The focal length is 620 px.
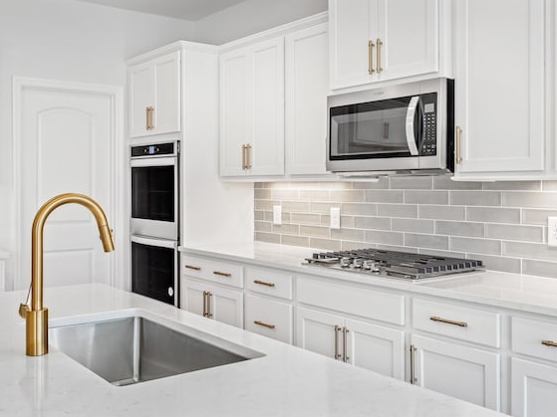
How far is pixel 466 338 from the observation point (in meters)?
2.40

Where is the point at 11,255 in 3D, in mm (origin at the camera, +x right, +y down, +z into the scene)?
(-1913, 336, 4393)

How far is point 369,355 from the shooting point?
283cm

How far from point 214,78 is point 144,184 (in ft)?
3.22

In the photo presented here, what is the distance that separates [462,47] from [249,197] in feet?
7.34

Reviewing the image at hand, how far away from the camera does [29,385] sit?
133 cm

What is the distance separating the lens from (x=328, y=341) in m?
3.04

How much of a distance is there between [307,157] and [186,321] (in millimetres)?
1920

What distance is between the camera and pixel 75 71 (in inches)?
185

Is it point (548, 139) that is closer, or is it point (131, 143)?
point (548, 139)

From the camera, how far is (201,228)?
14.2 ft

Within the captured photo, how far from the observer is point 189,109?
428 cm

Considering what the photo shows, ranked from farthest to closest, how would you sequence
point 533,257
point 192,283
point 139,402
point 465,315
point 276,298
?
point 192,283, point 276,298, point 533,257, point 465,315, point 139,402

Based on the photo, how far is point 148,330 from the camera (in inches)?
80.0

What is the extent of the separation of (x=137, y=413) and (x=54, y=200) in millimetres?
597

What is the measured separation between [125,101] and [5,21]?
3.35 ft

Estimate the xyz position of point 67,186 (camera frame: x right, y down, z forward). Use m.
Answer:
(-1.63, -0.17, 4.75)

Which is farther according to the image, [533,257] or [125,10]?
[125,10]

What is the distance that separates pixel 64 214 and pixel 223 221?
128 centimetres

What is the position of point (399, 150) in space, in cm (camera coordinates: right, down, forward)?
(58, -28, 297)

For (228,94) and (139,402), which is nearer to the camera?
(139,402)

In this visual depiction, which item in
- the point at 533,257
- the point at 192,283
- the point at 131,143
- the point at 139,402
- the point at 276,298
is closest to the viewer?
the point at 139,402

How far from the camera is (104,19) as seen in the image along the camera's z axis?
4828 millimetres
